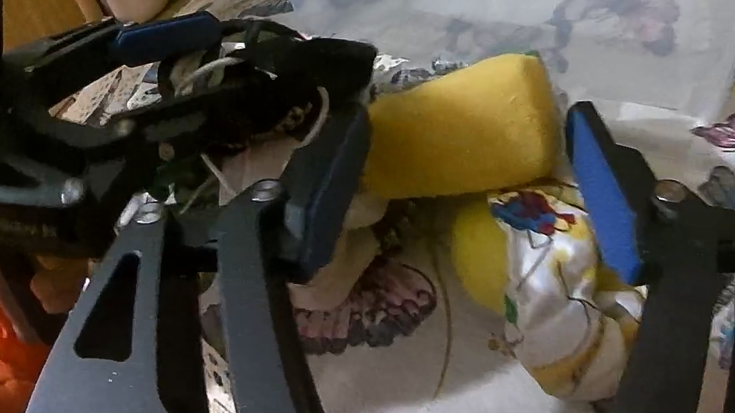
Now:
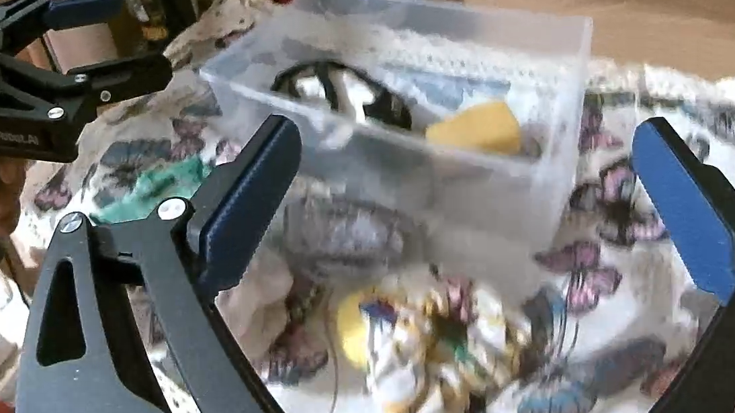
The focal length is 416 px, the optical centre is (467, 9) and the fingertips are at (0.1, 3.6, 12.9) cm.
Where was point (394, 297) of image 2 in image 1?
[544, 187]
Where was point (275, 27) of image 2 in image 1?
out of view
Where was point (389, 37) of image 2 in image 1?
out of view
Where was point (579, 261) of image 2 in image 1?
out of view
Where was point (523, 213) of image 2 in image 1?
[676, 78]
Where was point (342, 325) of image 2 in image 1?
[461, 247]
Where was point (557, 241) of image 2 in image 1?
[722, 110]
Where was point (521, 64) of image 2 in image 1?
out of view
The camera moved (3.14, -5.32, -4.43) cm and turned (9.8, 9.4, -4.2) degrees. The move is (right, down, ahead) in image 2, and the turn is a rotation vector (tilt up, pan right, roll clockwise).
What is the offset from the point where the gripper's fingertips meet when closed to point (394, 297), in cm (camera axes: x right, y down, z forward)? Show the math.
Match in image 1: (544, 187)
Lens distortion: too large to triangulate
Estimated depth ≈ 14.2 cm
Right of the camera ≈ -3.1 cm
Down from the camera ≈ 12.1 cm
Offset = (right, down, depth) - fingertips = (-3.1, 12.1, 14.2) - (0.1, 3.6, 12.9) = (-3.2, 8.5, 1.3) cm
Would closing now pinch that exact spot? no
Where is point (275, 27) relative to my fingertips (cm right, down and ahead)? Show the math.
Match in image 1: out of view, so can't triangulate
Estimated depth ≈ 31.5 cm
Right of the camera ≈ -15.7 cm
Down from the camera ≈ 1.4 cm
Offset = (right, down, depth) - fingertips = (-15.7, 1.4, 31.5) - (0.1, 3.6, 12.9) = (-15.8, -2.2, 18.6) cm
Would closing now pinch that exact spot? no
